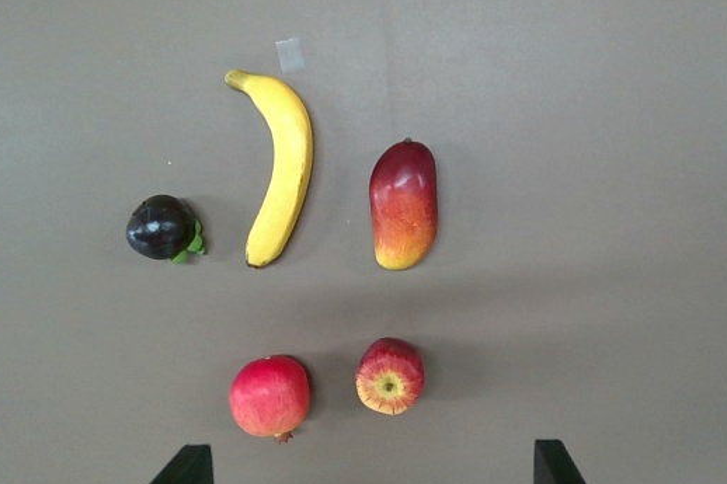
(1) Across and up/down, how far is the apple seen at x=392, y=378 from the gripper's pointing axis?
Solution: left 0.8 cm, then down 9.1 cm
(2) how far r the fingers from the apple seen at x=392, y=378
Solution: 35.6 cm
